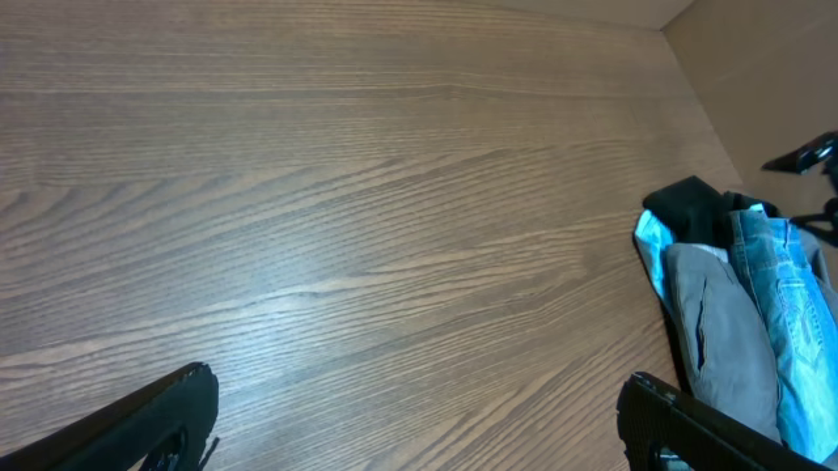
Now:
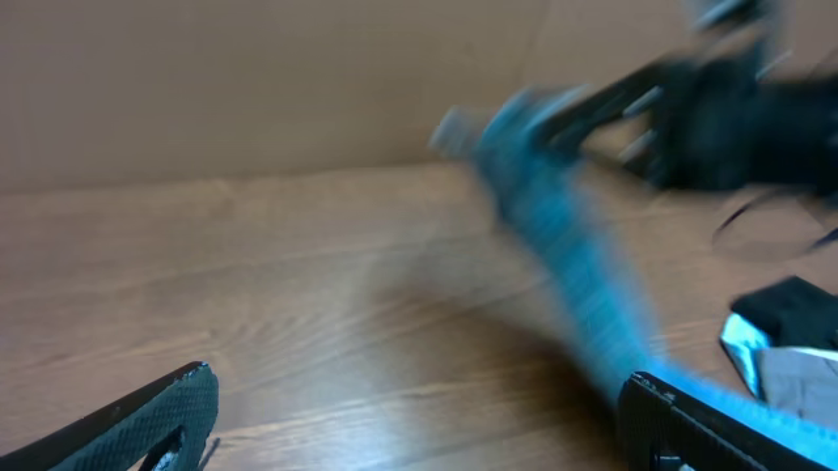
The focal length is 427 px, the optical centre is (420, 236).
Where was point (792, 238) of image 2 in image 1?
[692, 137]
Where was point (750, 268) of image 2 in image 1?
[659, 163]
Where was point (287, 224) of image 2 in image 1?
[102, 37]
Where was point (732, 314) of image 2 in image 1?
[644, 211]
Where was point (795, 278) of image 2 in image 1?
[693, 177]
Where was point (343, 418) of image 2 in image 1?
[208, 326]
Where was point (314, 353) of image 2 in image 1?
[159, 238]
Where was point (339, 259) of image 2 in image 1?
[196, 103]
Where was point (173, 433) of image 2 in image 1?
on the gripper
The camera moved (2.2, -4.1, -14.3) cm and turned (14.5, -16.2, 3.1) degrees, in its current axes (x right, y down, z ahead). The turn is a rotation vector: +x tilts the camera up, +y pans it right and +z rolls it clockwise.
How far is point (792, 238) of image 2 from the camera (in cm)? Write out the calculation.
In image 1: (692, 137)
Lens distortion: small
With the camera's turn undone = (692, 137) rotated by (-14.5, 16.2, -3.1) degrees = (885, 215)
Shift in x = 885 − 792 = 93 px
Pixels from centre = 885 − 420 = 465 px
Depth = (focal length × move right − pixels from centre × move ahead) / shift = (427 × 2.2 − 465 × (-14.3)) / 93 = (939.4 − (-6649.5)) / 93 = 7588.9 / 93 = 81.6 cm
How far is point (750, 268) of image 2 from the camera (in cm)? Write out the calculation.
In image 1: (659, 163)
Lens distortion: small
With the camera's turn undone = (659, 163) rotated by (-14.5, 16.2, -3.1) degrees = (844, 249)
Shift in x = 844 − 750 = 94 px
Pixels from centre = 844 − 420 = 424 px
Depth = (focal length × move right − pixels from centre × move ahead) / shift = (427 × 2.2 − 424 × (-14.3)) / 94 = (939.4 − (-6063.2)) / 94 = 7002.6 / 94 = 74.5 cm
